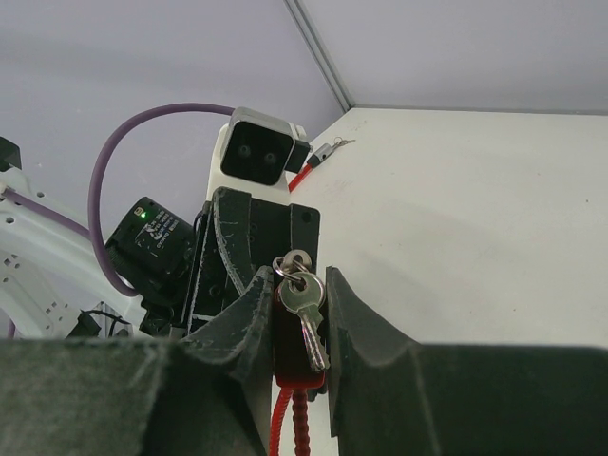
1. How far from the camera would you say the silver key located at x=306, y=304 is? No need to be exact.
Somewhere near 12 cm.
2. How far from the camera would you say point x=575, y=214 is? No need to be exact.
Somewhere near 38 cm.
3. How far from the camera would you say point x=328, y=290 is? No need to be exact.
Somewhere near 12 cm.
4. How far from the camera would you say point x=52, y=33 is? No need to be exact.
Somewhere near 69 cm.
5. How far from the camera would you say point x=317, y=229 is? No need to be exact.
Somewhere near 24 cm.
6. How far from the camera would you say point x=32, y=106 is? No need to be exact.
Somewhere near 71 cm.
